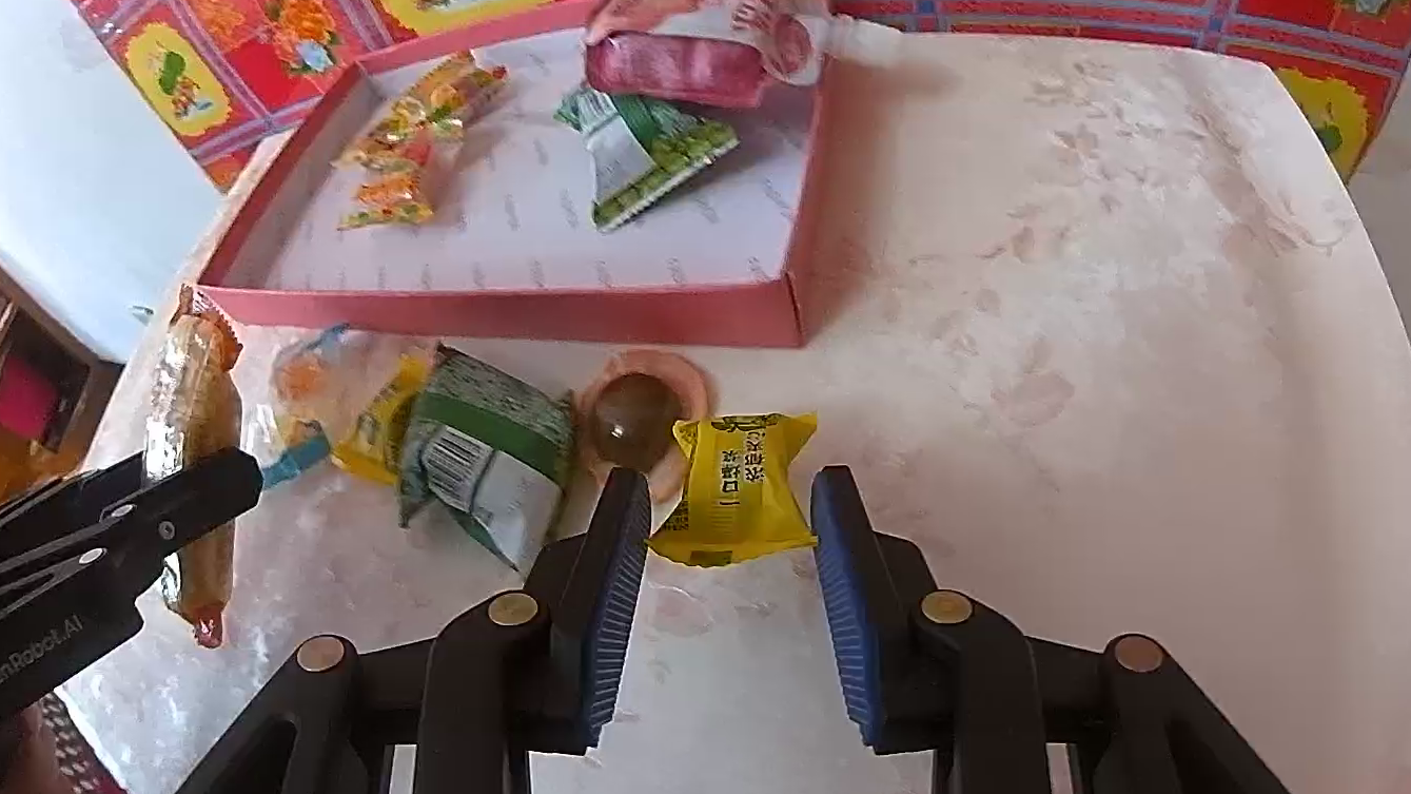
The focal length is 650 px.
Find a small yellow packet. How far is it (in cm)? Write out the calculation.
Position in the image: (735, 512)
Edges: (733, 417), (733, 562)
Apparent size = 562 − 417 = 145 px
Actual size ≈ 2.8 cm
Depth = focal length × actual size / apparent size = 650 × 2.8 / 145 = 12.6 cm
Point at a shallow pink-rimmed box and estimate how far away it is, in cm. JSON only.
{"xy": [267, 251], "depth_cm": 26.9}
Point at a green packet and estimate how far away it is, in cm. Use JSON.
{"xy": [483, 446], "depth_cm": 15.0}
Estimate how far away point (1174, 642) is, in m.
0.110
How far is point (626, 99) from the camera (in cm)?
20.6
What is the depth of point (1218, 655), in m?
0.103
